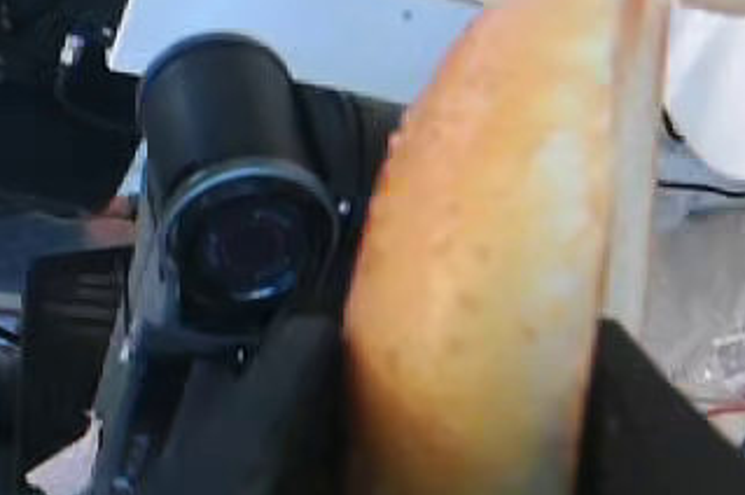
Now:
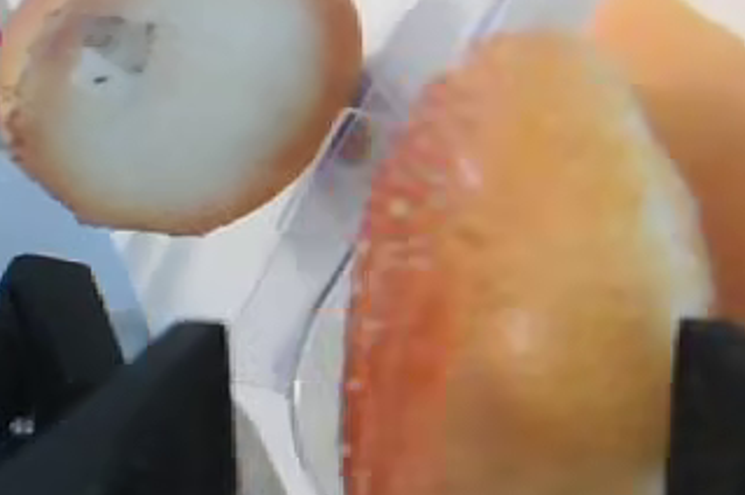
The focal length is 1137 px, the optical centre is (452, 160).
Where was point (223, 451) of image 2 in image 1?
on the gripper
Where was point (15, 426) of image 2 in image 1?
hidden
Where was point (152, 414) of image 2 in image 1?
on the gripper
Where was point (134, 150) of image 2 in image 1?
out of view
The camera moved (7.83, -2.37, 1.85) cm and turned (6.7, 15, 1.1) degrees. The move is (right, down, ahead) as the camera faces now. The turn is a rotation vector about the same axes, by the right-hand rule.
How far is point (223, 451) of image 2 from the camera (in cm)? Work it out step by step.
Match in image 1: it moves with the camera, so can't triangulate
Depth by eye ≈ 11.6 cm
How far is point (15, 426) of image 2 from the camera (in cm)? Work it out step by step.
Match in image 1: hidden, so can't triangulate
Depth by eye ≈ 41.8 cm
